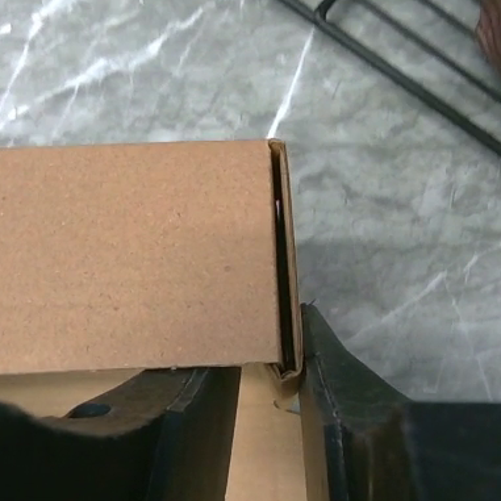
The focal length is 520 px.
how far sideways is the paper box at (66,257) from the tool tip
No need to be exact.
left: 4 centimetres
